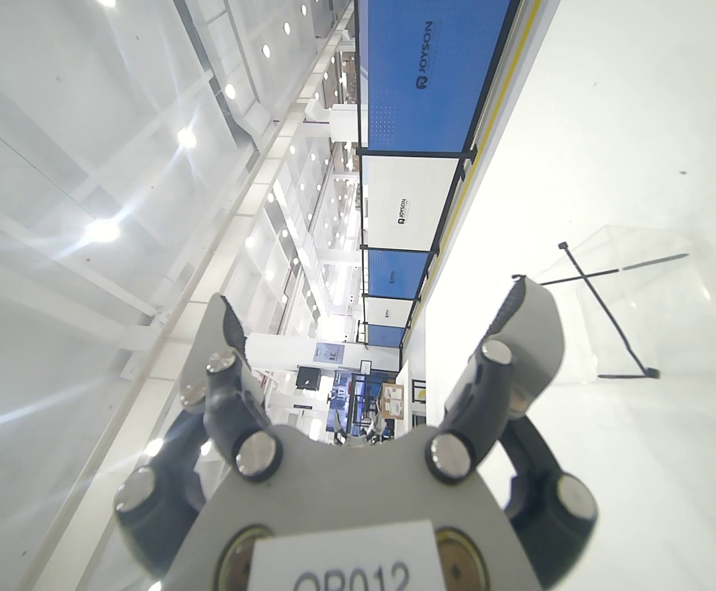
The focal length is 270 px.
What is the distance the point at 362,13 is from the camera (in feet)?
5.472

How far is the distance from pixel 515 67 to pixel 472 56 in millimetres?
345

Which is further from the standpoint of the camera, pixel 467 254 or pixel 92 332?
pixel 92 332

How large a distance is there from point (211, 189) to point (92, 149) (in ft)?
5.666

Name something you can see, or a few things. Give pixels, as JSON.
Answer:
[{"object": "clear tray", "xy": [644, 238]}]

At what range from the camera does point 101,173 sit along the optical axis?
291.7 cm

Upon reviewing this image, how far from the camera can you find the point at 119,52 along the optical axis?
284.9 centimetres

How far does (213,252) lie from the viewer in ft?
14.919

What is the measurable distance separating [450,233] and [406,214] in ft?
1.767

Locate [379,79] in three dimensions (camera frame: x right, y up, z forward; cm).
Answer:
(13.8, 157.1, 194.3)

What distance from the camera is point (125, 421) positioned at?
3.273 meters

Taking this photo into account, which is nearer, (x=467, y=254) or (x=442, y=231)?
(x=467, y=254)

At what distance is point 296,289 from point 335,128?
12.658ft

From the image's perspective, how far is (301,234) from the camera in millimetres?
5976

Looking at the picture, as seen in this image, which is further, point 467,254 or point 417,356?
point 417,356

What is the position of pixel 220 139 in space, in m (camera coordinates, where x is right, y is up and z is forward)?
(-2.548, 2.571, 4.475)

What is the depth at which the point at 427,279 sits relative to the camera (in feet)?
12.646

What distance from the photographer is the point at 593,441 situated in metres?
0.201
